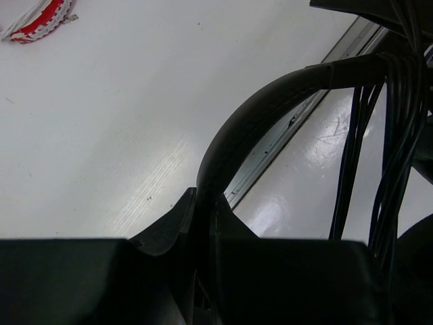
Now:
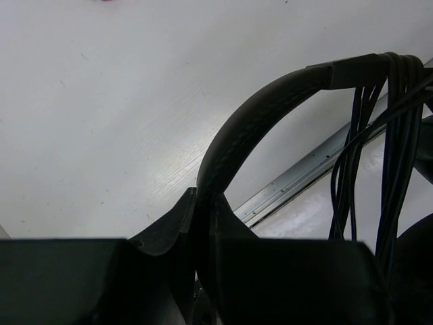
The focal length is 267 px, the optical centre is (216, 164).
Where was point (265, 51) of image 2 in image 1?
[190, 69]
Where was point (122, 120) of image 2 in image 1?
[64, 156]
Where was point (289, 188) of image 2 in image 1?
[238, 189]
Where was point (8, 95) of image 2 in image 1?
out of view
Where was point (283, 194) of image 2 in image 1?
[235, 196]
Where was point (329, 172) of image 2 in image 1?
[271, 166]
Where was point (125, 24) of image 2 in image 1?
[51, 64]
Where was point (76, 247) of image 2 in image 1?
on the gripper
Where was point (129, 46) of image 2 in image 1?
[59, 84]
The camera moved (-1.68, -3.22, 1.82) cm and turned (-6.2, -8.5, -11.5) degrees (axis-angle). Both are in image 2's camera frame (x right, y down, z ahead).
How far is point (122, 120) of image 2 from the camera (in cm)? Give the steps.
Same point in image 1: (64, 156)
Lens distortion: small
With the camera's turn undone = (64, 156) rotated by (6.2, 8.5, 11.5) degrees = (118, 104)
Parallax in y = 104 − 120 = -16 px
Pixels from centre = 104 − 164 = -60 px
Depth = (focal length × move down − pixels from centre × move ahead) / parallax = (267 × (-3.22) − (-60) × 1.82) / (-16) = (-859.74 − (-109.2)) / (-16) = -750.54 / (-16) = 46.9 cm
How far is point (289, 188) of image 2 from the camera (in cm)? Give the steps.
Same point in image 1: (238, 189)
Lens distortion: small
With the camera's turn undone = (238, 189) rotated by (6.2, 8.5, 11.5) degrees = (276, 168)
Parallax in y = 168 − 188 = -20 px
Pixels from centre = 168 − 164 = 4 px
Depth = (focal length × move down − pixels from centre × move ahead) / parallax = (267 × (-3.22) − 4 × 1.82) / (-20) = (-859.74 − 7.28) / (-20) = -867.02 / (-20) = 43.4 cm
